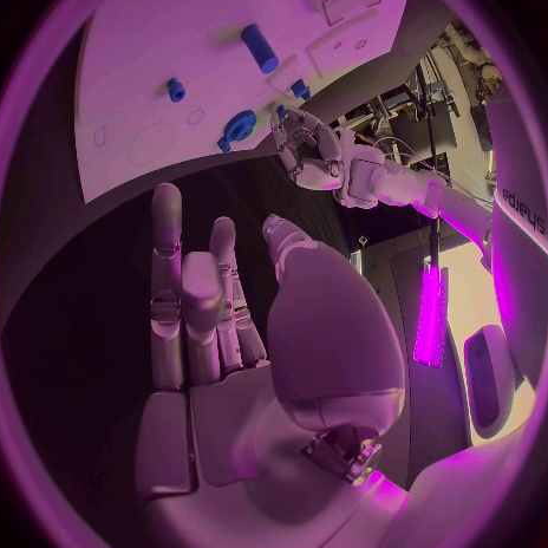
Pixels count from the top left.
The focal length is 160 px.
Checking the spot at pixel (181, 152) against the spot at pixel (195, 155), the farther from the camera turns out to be the spot at pixel (195, 155).
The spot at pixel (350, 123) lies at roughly 127.2 cm from the camera.
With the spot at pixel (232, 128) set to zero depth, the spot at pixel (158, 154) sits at -5.2 cm.
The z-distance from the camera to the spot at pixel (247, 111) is 20.8 cm.
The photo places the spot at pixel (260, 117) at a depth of 25.2 cm.
